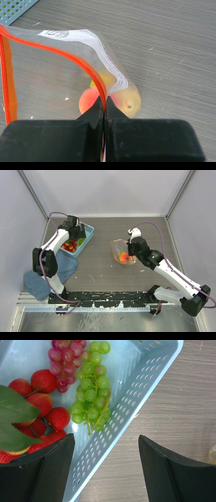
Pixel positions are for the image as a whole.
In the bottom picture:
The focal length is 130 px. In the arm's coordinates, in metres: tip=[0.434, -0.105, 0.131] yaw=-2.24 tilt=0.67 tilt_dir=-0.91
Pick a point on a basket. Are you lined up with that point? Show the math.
Basket: pixel (145, 387)
Spot straight below the gripper: (99, 422)
Error right in the picture: about 0.060 m
Error up in the picture: about 0.055 m
Picture right, in the arm's axes = (cos(yaw), sin(yaw)) = (cos(-2.24), sin(-2.24)) = (-0.620, -0.784)
Picture up, in the arm's axes = (-sin(yaw), cos(yaw)) = (0.784, -0.620)
Move = error right * picture right + error up * picture up = 0.060 * (-0.620, -0.784) + 0.055 * (0.784, -0.620) = (0.006, -0.081) m
New position = tip + move = (0.434, -0.105) + (0.006, -0.081) = (0.440, -0.186) m
Length of the move = sqrt(0.006^2 + (-0.081)^2) = 0.081 m
Lined up (within 0.02 m)? 0.081 >= 0.02, so no
